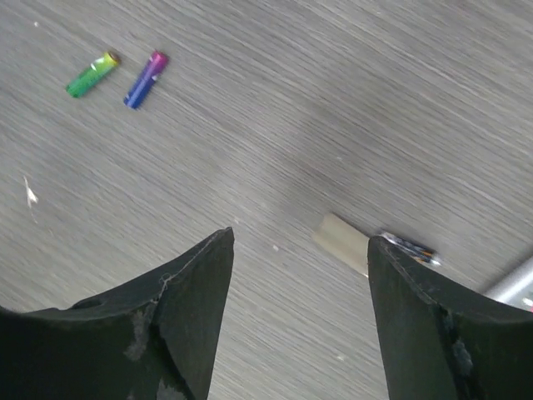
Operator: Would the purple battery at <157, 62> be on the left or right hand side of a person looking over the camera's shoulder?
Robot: Left
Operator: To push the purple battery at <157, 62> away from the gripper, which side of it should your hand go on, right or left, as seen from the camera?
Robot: Right
